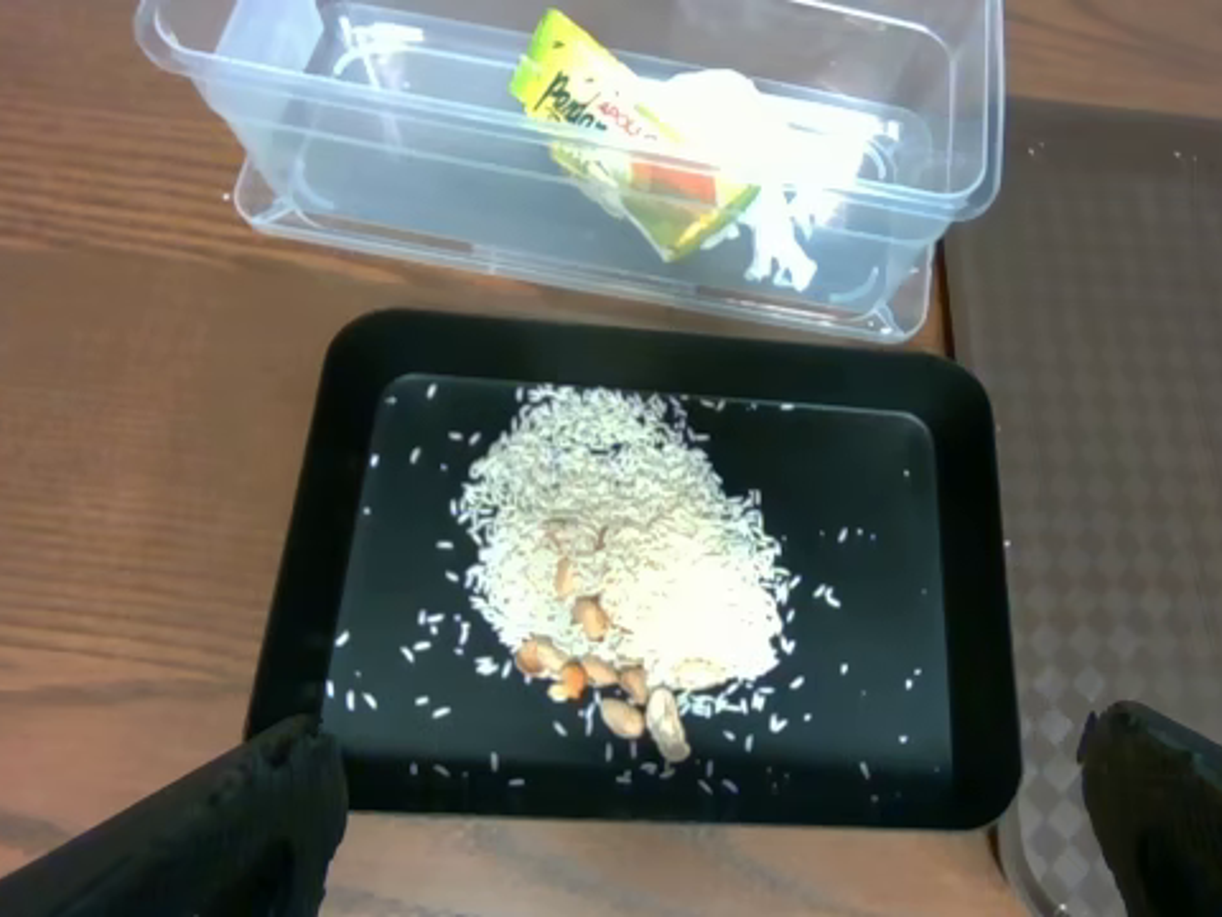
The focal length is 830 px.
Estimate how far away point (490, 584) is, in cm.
33.4
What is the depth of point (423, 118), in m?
0.296
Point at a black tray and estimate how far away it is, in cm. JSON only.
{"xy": [866, 459], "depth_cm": 37.2}
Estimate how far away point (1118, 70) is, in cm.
47.4
